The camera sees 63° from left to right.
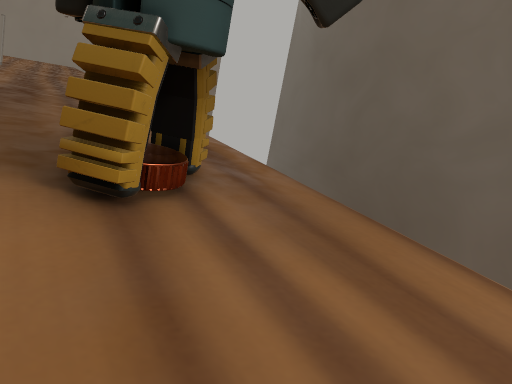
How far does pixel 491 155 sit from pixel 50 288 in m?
1.738

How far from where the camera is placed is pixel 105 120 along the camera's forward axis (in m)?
0.182

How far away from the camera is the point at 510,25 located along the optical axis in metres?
1.521

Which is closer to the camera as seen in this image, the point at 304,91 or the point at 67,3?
the point at 67,3

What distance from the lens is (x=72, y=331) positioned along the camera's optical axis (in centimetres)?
10.2

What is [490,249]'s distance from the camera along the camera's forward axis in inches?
61.24

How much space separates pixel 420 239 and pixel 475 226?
26.0 centimetres

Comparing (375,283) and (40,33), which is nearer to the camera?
(375,283)

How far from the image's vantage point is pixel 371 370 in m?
0.109

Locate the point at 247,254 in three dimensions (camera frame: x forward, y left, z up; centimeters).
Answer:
(16.8, 0.3, -2.5)

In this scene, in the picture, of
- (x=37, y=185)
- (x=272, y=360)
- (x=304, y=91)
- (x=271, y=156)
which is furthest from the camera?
(x=271, y=156)

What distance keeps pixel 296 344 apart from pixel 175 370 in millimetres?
35

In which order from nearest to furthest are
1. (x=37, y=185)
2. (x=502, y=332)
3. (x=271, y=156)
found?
(x=502, y=332)
(x=37, y=185)
(x=271, y=156)

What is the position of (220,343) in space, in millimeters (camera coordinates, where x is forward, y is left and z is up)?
(108, 9, -40)

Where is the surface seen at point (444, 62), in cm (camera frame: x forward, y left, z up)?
(175.1, -79.8, 54.8)

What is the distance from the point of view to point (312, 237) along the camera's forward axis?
0.203m

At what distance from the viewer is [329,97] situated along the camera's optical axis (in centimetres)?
238.4

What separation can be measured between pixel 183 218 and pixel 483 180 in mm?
1664

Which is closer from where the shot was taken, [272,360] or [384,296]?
[272,360]

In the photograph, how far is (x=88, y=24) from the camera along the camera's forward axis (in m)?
0.187

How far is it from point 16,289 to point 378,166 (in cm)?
205.1

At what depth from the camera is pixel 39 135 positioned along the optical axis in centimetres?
31.0

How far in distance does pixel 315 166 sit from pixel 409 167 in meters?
0.681
